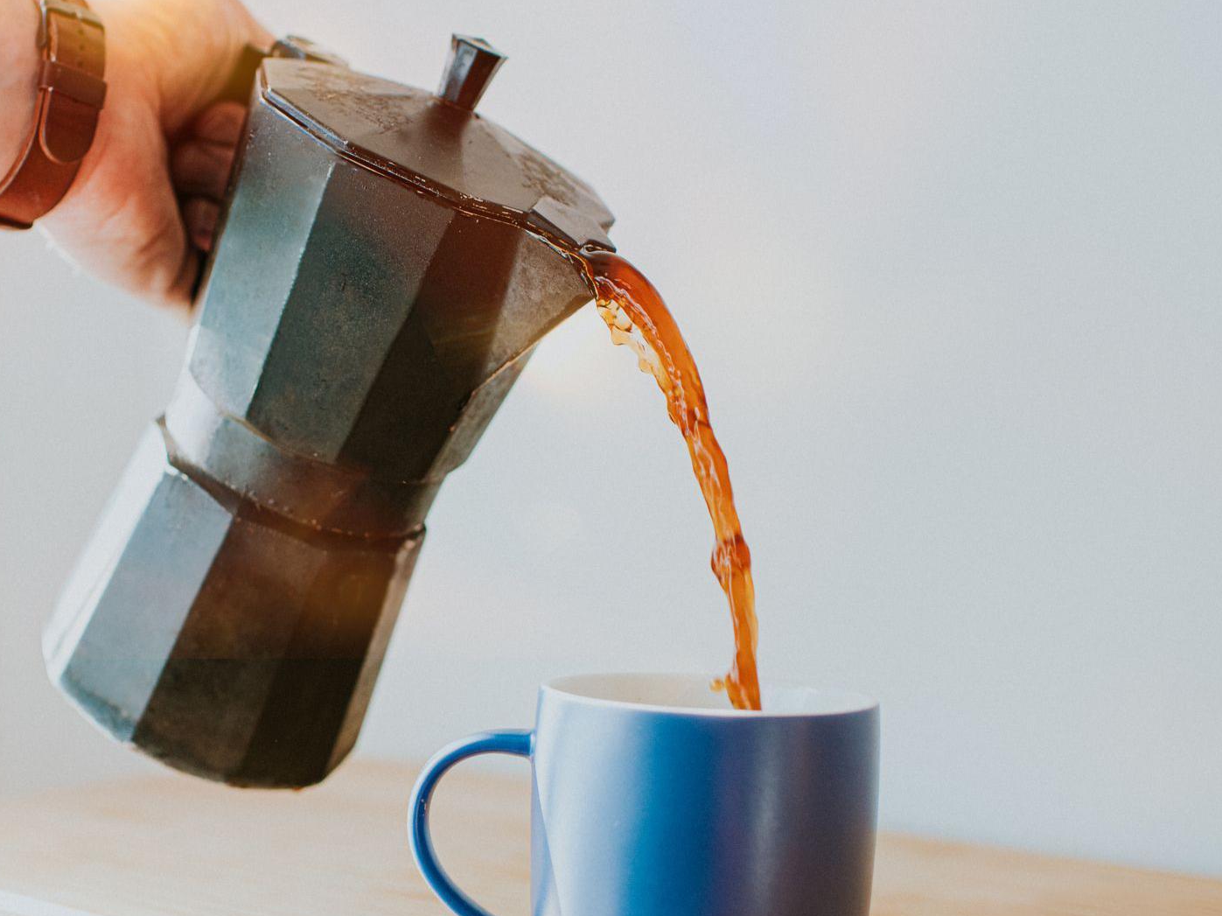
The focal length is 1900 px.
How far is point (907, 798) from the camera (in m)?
0.667
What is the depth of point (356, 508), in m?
0.493
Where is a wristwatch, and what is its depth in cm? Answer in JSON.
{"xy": [52, 115], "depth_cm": 53.7}
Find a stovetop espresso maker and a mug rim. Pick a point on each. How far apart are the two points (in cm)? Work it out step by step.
Stovetop espresso maker: at (318, 414), depth ≈ 47.2 cm
Mug rim: at (813, 692), depth ≈ 45.5 cm
Difference in the image plane ≈ 13.6 cm
Depth difference = 47.2 − 45.5 = 1.7 cm
Straight-line distance = √(difference in the image plane² + depth difference²) = √(13.6² + 1.7²) = 13.7 cm
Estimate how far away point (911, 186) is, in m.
0.654
